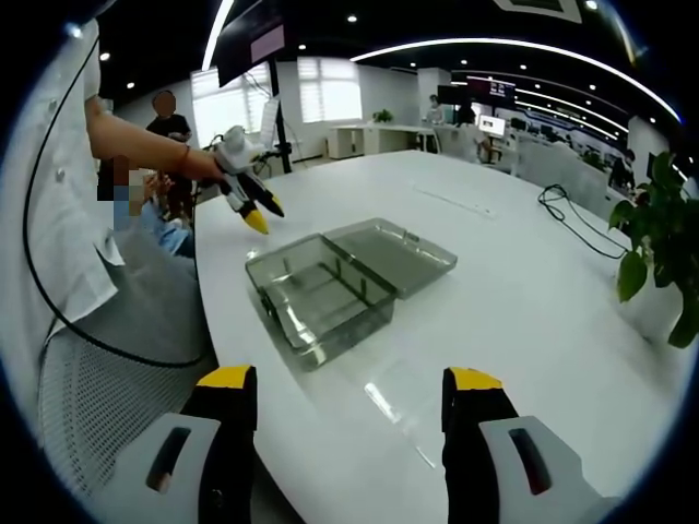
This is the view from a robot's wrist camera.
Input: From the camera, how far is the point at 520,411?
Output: Approximately 139 mm.
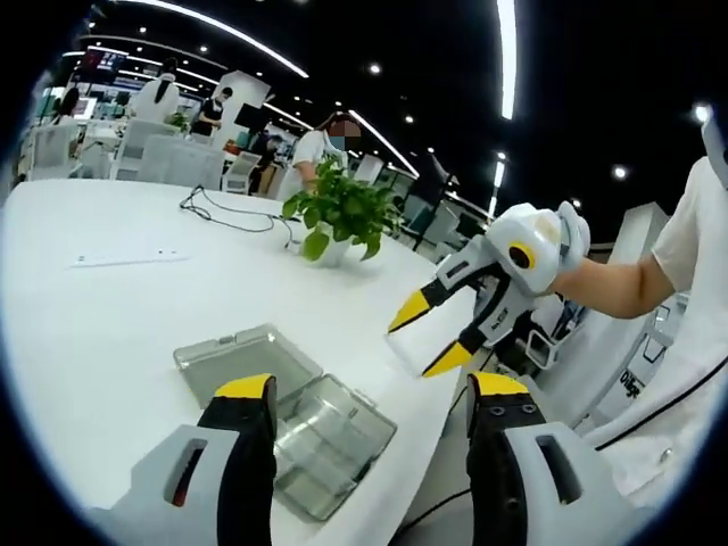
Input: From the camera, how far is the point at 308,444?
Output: Approximately 213 mm.
